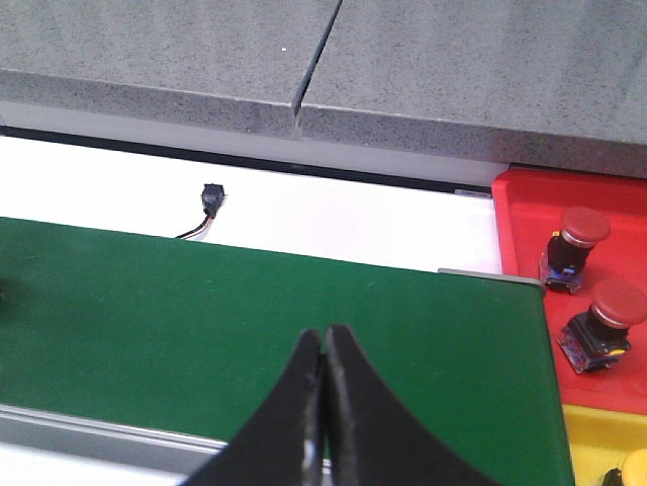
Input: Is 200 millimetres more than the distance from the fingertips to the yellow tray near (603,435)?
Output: no
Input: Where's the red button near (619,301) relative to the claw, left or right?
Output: right
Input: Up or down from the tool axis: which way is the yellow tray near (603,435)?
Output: down
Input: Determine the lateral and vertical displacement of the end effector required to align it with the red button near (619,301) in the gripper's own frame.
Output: right by 205 millimetres and down by 99 millimetres
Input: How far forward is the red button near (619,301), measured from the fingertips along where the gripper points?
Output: 217 millimetres
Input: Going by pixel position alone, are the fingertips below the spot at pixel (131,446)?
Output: no
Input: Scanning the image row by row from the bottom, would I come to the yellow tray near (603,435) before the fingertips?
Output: yes
